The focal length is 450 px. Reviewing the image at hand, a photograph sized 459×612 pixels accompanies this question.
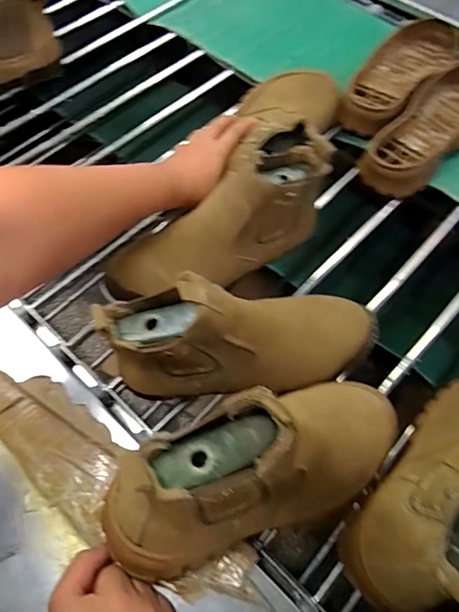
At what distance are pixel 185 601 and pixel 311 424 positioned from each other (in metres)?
0.17

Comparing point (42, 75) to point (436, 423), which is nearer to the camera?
point (436, 423)

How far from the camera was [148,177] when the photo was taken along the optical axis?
0.46 metres

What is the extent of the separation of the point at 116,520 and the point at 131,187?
301 millimetres

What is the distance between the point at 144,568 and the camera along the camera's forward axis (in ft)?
1.08

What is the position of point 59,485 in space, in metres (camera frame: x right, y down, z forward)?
(-0.151, 0.160, 0.393)

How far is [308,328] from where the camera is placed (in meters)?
0.43

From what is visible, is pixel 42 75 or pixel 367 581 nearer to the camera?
pixel 367 581

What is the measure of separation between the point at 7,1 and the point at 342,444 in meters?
0.73

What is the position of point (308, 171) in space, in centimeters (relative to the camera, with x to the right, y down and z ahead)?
(8.6, -14.6, 48.9)

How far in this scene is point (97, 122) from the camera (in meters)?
0.70

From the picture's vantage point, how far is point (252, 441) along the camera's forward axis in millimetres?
302

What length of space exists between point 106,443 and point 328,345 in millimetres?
230

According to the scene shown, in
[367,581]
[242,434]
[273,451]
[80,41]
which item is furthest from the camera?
[80,41]

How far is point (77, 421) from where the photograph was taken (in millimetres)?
421

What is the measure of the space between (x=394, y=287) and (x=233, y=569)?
364 mm

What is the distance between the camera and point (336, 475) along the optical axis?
1.207 feet

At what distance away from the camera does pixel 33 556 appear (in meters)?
0.37

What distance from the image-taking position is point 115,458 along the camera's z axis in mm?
405

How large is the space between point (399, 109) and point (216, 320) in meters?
0.48

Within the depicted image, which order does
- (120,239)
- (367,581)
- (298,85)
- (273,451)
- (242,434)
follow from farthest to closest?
(298,85), (120,239), (367,581), (242,434), (273,451)

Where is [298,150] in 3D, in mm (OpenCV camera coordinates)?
(75, -169, 493)

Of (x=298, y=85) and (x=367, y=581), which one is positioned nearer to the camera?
(x=367, y=581)
